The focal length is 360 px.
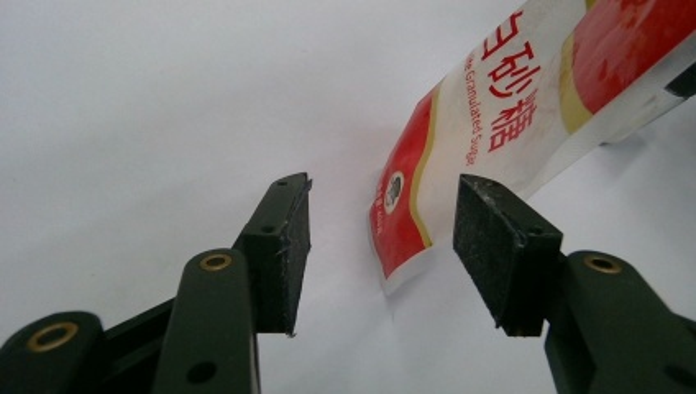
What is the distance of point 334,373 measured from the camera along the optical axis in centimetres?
17.2

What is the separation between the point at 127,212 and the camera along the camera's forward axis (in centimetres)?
18.1

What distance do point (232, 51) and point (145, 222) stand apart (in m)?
0.13

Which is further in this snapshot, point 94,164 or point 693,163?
point 693,163

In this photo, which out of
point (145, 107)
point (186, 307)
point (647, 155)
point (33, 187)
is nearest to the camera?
point (186, 307)

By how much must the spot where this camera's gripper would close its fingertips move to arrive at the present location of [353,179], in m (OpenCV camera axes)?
(-0.006, -0.013, 0.116)

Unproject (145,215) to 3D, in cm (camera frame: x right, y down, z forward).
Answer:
(-10.4, 1.0, 18.2)

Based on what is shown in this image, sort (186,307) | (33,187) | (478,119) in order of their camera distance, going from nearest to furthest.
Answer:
1. (186,307)
2. (478,119)
3. (33,187)

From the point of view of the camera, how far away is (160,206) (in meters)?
0.19

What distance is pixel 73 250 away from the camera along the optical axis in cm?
16.7

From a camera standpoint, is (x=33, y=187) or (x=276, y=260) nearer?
(x=276, y=260)

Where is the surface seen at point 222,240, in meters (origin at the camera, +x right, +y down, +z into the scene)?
(-0.066, 0.023, 0.188)

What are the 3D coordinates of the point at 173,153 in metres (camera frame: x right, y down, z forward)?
(-0.099, -0.025, 0.202)

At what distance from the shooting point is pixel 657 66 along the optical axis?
0.07 m

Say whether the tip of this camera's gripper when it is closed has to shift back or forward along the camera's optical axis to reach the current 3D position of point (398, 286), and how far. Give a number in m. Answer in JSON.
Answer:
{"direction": "forward", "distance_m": 0.072}

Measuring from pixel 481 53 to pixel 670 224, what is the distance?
26.7 cm

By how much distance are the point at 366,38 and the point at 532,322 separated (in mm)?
269

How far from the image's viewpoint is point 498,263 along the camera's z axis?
3.16 inches

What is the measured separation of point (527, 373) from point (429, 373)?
64 mm

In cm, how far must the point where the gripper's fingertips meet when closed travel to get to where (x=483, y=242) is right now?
3.5

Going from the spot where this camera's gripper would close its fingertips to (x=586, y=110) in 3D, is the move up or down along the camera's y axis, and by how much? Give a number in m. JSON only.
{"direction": "up", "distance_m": 0.023}

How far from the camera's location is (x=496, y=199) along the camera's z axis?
88mm

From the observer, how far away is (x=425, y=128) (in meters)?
0.18

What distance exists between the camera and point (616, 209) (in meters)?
0.29

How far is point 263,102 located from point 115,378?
198 millimetres

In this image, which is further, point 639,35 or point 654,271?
point 654,271

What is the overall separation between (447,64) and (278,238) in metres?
0.28
